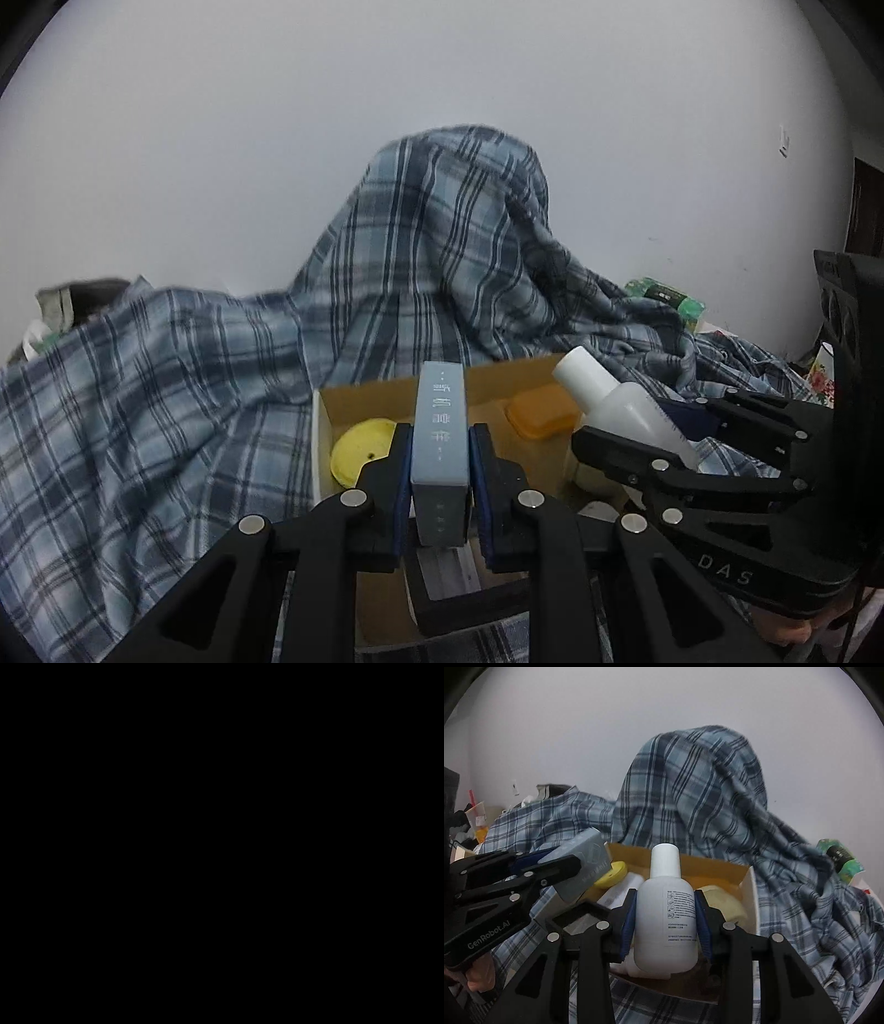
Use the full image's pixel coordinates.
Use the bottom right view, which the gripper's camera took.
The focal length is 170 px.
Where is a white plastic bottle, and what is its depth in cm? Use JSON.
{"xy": [666, 909], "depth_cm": 8.9}
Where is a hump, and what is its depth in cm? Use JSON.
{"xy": [691, 790], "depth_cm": 23.1}
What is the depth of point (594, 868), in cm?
15.2
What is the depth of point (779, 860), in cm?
23.1
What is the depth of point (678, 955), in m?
0.074
